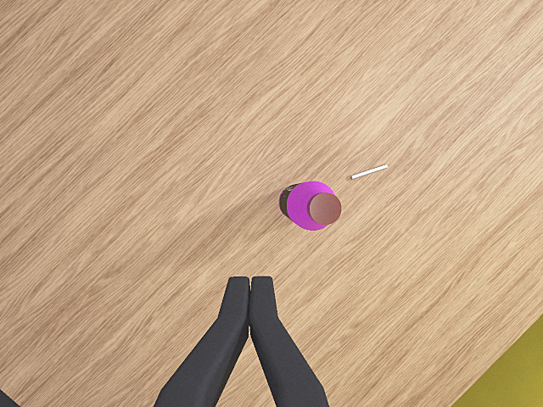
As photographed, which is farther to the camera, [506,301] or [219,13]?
[506,301]

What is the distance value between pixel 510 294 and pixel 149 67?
0.681 metres

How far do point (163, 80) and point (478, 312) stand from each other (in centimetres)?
62.3

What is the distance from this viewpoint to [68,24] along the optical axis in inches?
14.83

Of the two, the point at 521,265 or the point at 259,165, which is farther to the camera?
the point at 521,265

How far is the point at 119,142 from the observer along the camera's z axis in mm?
388

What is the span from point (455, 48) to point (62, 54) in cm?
59.4

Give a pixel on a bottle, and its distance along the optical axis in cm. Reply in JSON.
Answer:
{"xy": [316, 205], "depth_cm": 24.1}

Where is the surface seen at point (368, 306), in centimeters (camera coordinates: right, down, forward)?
(15.7, 16.7, 42.4)

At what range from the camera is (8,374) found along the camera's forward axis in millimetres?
391

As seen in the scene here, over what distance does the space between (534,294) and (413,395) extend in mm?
266

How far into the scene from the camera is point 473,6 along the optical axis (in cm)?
41.5

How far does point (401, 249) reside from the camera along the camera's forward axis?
0.424 metres

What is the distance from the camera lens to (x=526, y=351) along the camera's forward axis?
0.491 meters

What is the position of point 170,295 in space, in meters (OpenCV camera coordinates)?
(-0.155, 0.141, 0.402)

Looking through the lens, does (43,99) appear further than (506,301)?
No

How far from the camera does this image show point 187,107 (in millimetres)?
392

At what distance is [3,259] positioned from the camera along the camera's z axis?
0.384 m
